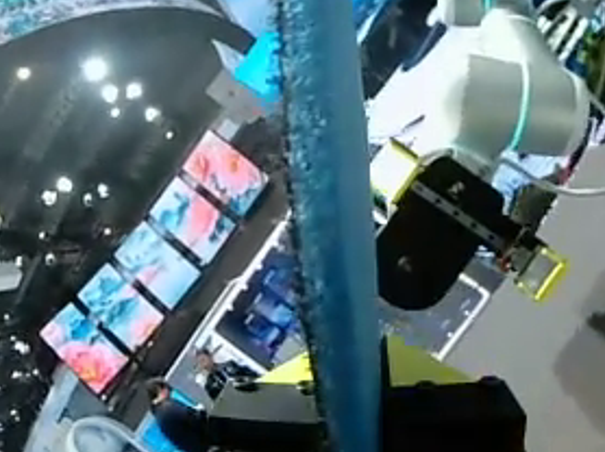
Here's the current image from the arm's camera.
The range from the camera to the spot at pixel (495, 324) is 86 centimetres.
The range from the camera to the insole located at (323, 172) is 6 centimetres.
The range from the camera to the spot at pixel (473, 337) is 92 centimetres.
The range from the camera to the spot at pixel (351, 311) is 6 centimetres.
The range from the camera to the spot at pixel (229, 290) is 659 centimetres.
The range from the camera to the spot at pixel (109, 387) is 651 centimetres.
